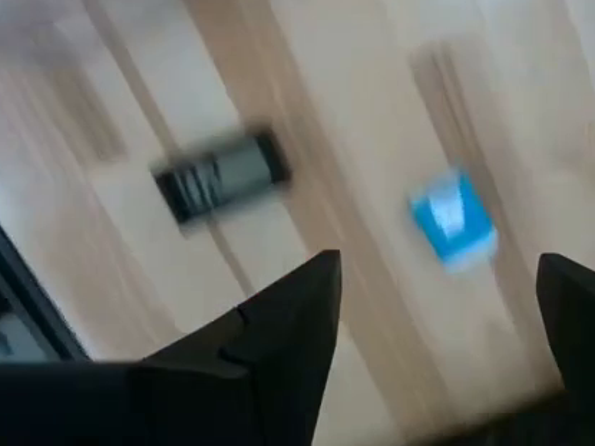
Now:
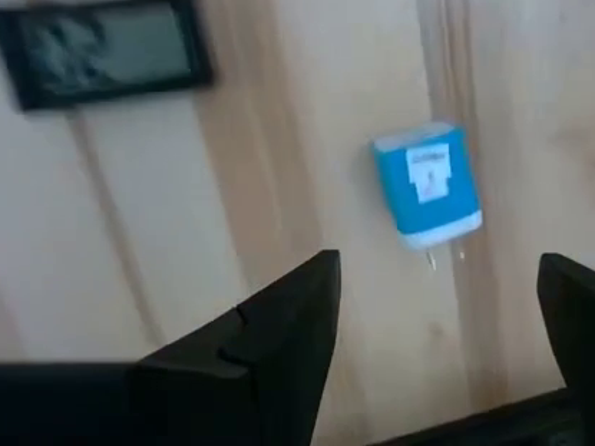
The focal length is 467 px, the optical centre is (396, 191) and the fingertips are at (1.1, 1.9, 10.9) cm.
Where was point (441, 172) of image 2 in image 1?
[456, 207]
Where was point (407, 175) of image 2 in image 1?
[432, 215]
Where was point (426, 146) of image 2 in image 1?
[441, 193]
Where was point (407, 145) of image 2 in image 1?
[429, 193]
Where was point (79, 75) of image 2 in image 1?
[208, 198]
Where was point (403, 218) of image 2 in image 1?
[438, 246]
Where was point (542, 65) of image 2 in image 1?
[528, 106]
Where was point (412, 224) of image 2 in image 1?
[444, 249]
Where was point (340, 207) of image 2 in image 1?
[394, 245]
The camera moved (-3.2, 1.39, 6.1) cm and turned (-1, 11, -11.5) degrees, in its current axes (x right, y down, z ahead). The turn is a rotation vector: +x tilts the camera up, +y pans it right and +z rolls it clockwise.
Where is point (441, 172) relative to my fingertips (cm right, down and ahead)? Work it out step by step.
Match in image 1: (456, 207)
Lens distortion: small
Without the rotation = (456, 207) rotated by (1, -11, 11.5) degrees = (363, 201)
Disparity in x = 363 - 441 = -78 px
Pixels from centre = 363 - 396 = -33 px
Depth = (focal length * move right - pixels from centre * move ahead) / disparity = (467 * (-3.2) - (-33) * 6.1) / (-78) = (-1494.4 - (-201.3)) / (-78) = -1293.1 / (-78) = 16.6 cm
Right of the camera = (x - centre x) * depth / focal length = (441 - 396) * 16.6 / 467 = 1.6 cm
Down from the camera = (y - centre y) * depth / focal length = (172 - 191) * 16.6 / 467 = -0.7 cm
From the fingertips = (right, down, depth) - fingertips = (1.6, -0.7, 16.6) - (1.1, 1.9, 10.9) = (0.5, -2.6, 5.7) cm
If I closed now, would that point be between the fingertips? no
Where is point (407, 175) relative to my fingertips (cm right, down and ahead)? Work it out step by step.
Match in image 1: (432, 215)
Lens distortion: small
Without the rotation = (432, 215) rotated by (1, -11, 11.5) degrees = (338, 205)
Disparity in x = 338 - 407 = -69 px
Pixels from centre = 338 - 396 = -58 px
Depth = (focal length * move right - pixels from centre * move ahead) / disparity = (467 * (-3.2) - (-58) * 6.1) / (-69) = (-1494.4 - (-353.8)) / (-69) = -1140.6 / (-69) = 16.5 cm
Right of the camera = (x - centre x) * depth / focal length = (407 - 396) * 16.5 / 467 = 0.4 cm
Down from the camera = (y - centre y) * depth / focal length = (175 - 191) * 16.5 / 467 = -0.6 cm
From the fingertips = (right, down, depth) - fingertips = (0.4, -0.6, 16.5) - (1.1, 1.9, 10.9) = (-0.7, -2.5, 5.6) cm
If I closed now, would that point be between the fingertips? no
